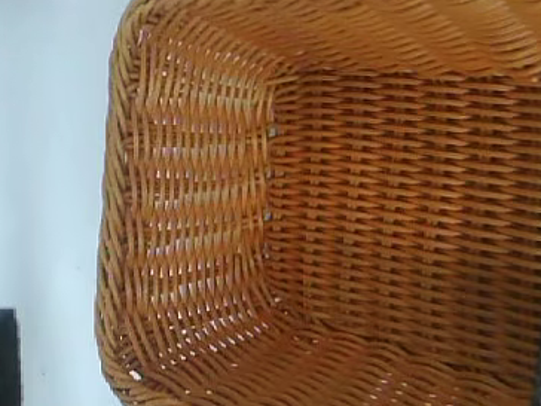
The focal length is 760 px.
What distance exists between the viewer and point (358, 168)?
1.125ft

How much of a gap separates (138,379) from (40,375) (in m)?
0.23

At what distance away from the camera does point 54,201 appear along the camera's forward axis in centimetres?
52.6

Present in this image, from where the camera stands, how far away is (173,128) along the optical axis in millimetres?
355

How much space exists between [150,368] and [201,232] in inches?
2.65

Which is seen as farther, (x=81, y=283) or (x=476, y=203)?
(x=81, y=283)

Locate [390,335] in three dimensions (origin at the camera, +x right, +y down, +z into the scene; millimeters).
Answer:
(52, 57, 333)

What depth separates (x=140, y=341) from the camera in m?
0.35

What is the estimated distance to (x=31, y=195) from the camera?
1.790 feet

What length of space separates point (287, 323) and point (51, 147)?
9.52 inches

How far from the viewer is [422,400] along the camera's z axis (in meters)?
0.30

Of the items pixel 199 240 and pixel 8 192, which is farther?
pixel 8 192

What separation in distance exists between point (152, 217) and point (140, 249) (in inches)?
0.60

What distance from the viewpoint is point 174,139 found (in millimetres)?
357

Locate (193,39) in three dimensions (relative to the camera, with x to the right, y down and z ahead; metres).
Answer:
(-0.034, -0.073, 0.338)

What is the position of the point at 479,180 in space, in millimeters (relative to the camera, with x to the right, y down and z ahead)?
(84, -9, 304)

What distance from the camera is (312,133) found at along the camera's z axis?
360 mm

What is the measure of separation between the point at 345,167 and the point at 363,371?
3.55 inches

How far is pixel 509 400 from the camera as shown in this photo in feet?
0.97

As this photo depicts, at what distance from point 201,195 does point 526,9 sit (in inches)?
7.25
